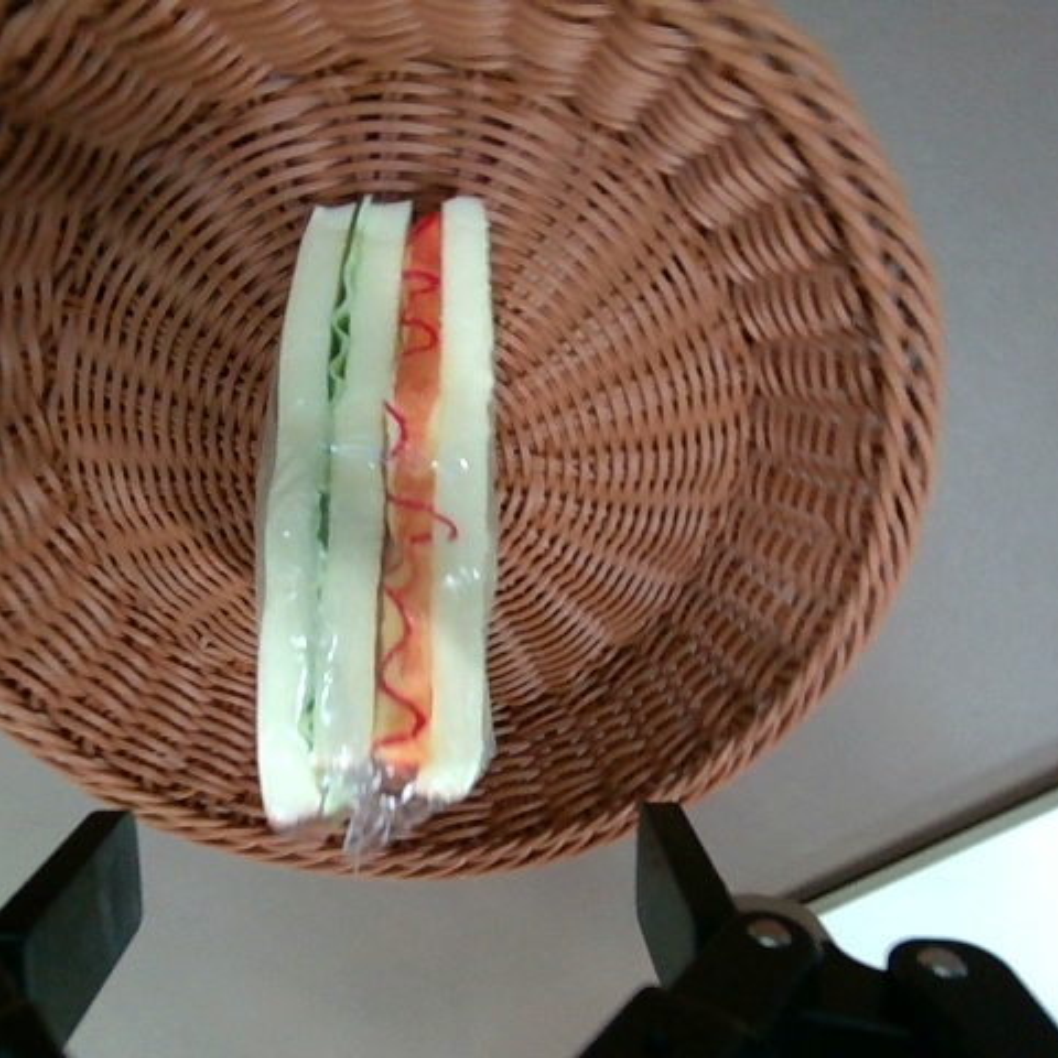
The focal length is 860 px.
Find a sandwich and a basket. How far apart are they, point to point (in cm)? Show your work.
Sandwich: at (378, 508), depth ≈ 19.7 cm
Basket: at (713, 397), depth ≈ 26.4 cm
Difference across the image ≈ 10.1 cm
Depth difference = 26.4 − 19.7 = 6.7 cm
Total distance = √(difference across the image² + depth difference²) = √(10.1² + 6.7²) = 12.1 cm
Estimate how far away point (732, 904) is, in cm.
11.6
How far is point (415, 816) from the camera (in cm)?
19.6
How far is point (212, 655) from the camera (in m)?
0.307
